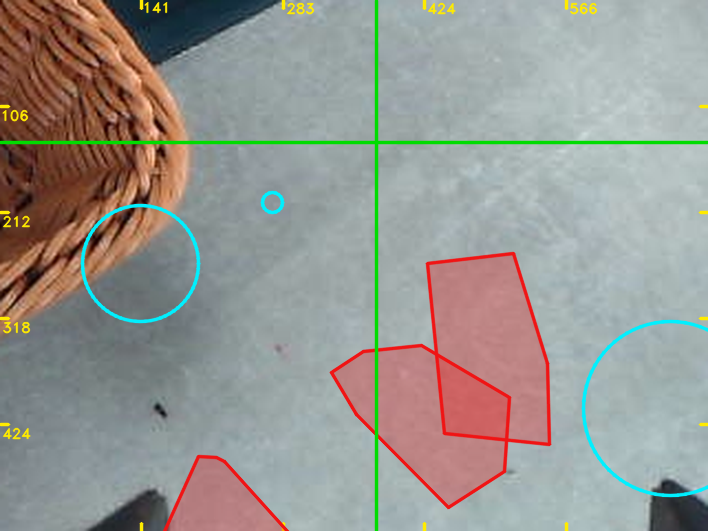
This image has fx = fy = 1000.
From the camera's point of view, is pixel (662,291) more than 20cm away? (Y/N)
Y.
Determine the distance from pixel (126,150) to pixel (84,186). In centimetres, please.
1.8cm.
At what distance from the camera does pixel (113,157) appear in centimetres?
28.3cm.
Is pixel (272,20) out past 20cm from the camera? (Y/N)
Y.
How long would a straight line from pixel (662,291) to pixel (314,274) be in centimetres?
14.3cm.
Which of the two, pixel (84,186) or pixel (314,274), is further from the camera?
Pixel (314,274).
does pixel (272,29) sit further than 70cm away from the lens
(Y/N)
N.
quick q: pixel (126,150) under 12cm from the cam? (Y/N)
N.
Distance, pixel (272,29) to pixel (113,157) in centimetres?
10.8cm.
